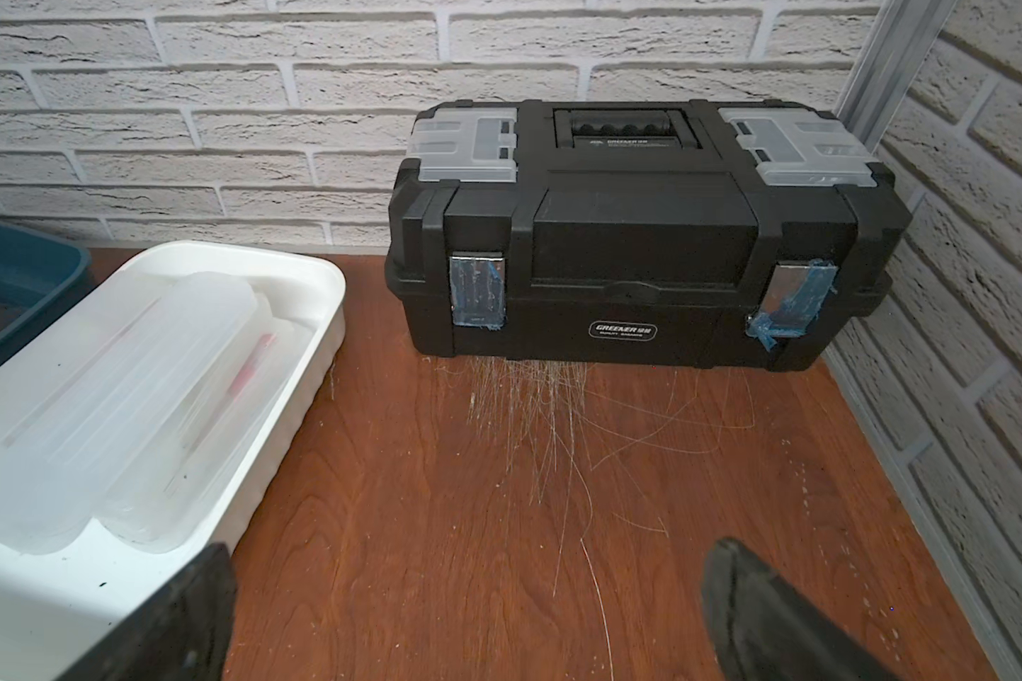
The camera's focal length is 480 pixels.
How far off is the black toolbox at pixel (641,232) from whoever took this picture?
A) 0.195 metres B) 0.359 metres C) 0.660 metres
B)
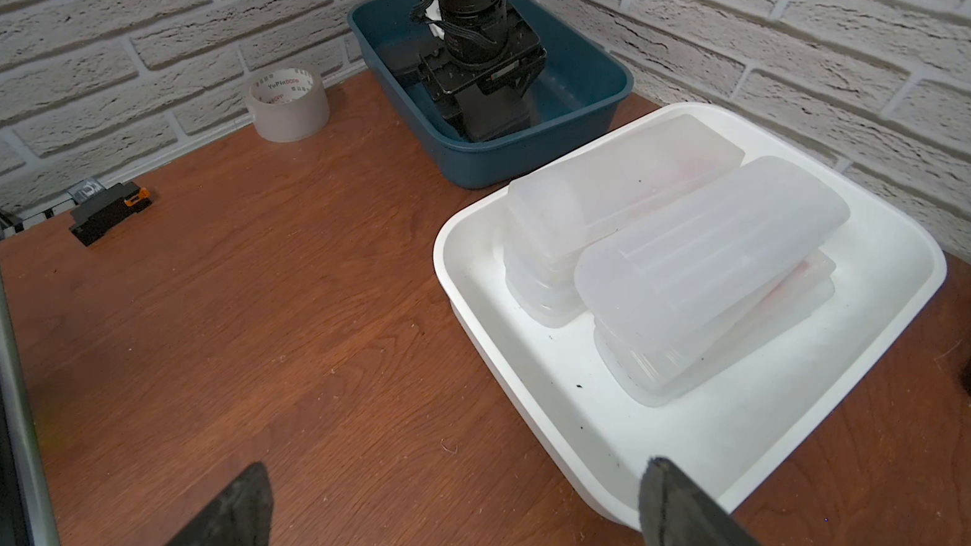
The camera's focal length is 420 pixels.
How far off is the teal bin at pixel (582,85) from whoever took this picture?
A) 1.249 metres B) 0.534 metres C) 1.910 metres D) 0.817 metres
B)
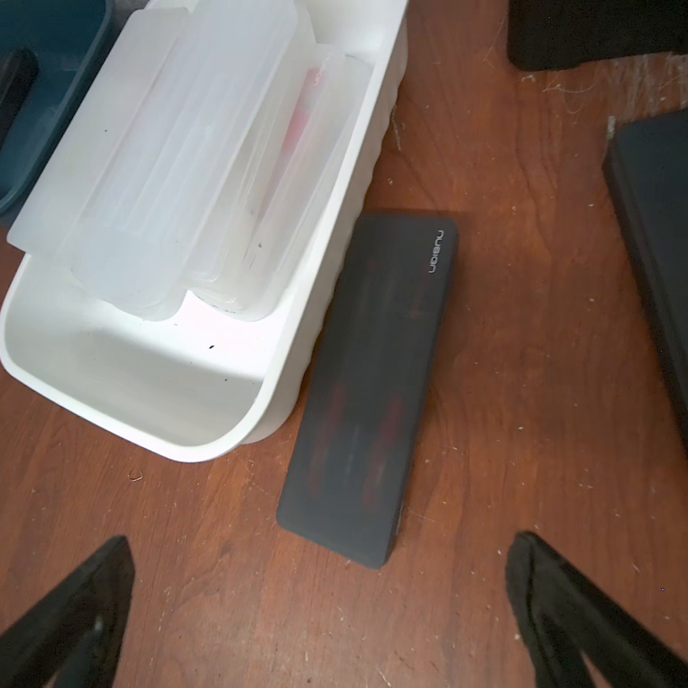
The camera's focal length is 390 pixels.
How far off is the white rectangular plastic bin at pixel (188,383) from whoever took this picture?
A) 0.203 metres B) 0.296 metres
B)
